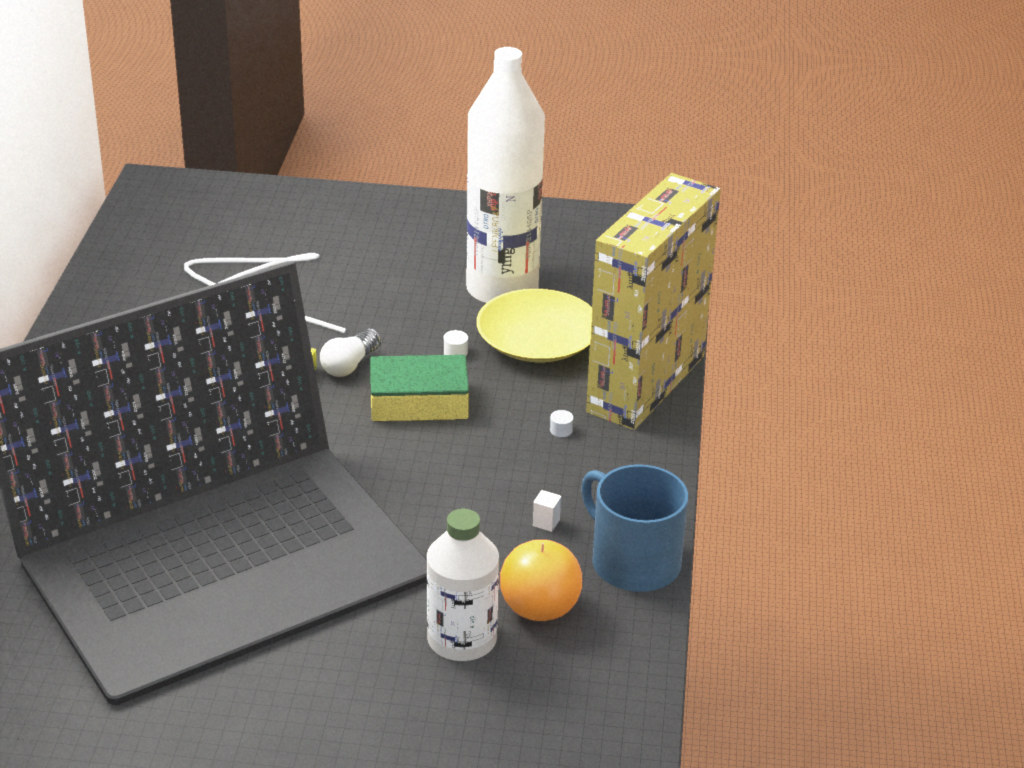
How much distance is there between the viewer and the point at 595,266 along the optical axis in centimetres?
200.3

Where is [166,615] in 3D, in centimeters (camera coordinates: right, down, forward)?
(-33.1, 22.1, 181.9)

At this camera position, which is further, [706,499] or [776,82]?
[776,82]

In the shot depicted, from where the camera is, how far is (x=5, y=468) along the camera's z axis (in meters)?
1.850

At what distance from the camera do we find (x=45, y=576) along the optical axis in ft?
6.101

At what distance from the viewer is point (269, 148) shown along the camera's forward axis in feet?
13.574

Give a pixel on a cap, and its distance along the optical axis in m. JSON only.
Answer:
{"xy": [561, 423], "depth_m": 2.068}

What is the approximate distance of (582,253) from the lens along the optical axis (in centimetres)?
238.7

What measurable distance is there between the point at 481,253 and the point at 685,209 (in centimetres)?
31.2

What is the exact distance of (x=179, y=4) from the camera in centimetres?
365.5

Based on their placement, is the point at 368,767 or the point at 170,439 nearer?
the point at 368,767

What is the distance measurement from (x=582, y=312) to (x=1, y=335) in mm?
685

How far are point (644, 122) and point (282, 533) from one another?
8.999 feet

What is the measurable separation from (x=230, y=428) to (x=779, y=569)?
1478 mm

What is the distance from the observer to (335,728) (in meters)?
1.721

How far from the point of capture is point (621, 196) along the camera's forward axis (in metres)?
4.212

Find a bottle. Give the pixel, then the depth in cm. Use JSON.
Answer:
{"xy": [462, 590], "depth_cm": 174.3}

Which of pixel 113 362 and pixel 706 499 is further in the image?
pixel 706 499

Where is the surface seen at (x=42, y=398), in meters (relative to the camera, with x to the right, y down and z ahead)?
(-0.457, 0.014, 1.850)
